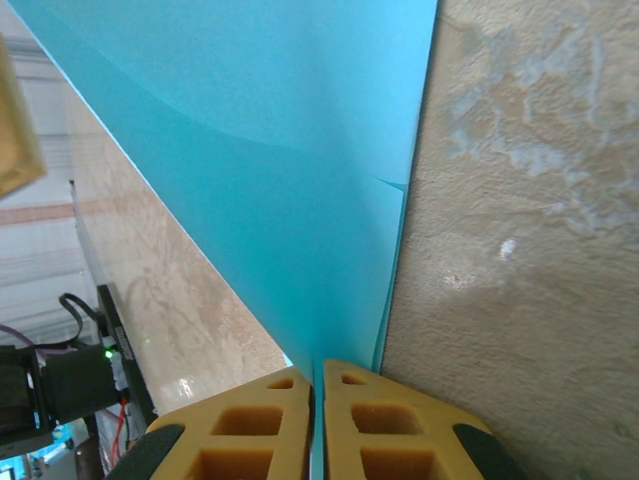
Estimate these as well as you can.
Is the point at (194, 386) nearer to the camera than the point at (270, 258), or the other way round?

The point at (270, 258).

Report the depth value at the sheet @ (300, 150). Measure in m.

0.088 meters.

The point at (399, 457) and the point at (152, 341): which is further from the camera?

The point at (152, 341).

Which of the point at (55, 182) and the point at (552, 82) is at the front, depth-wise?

The point at (552, 82).

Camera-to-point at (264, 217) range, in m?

0.099 meters.

